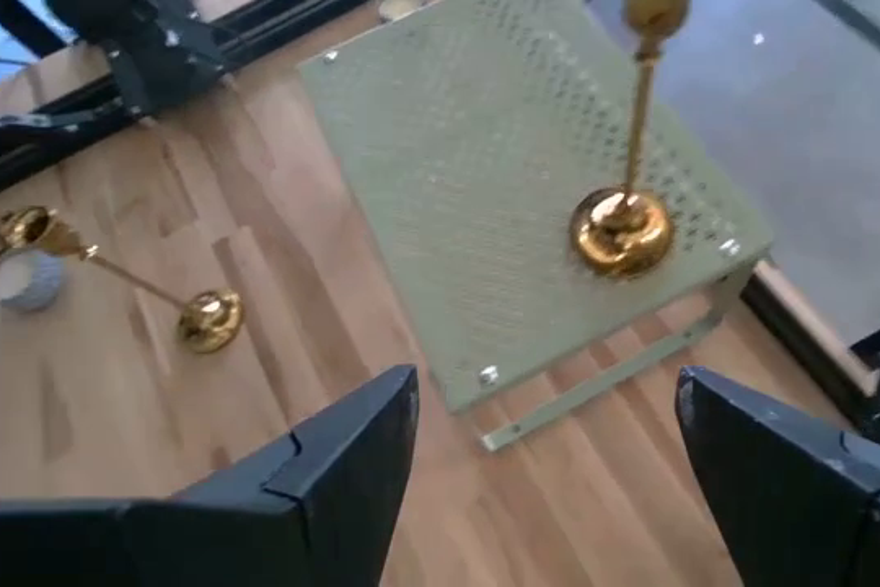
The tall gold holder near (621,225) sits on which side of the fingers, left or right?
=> right
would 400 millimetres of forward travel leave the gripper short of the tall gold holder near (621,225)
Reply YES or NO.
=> NO
